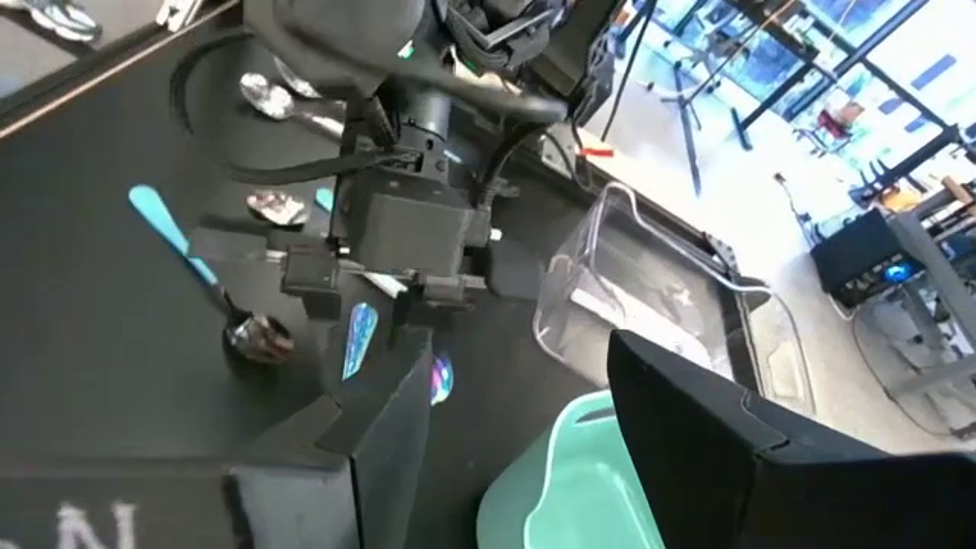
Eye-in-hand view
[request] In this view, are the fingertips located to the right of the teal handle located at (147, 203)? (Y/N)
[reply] Y
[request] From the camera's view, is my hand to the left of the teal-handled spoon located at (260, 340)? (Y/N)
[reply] N
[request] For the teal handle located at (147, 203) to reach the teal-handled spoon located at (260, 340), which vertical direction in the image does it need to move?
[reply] down
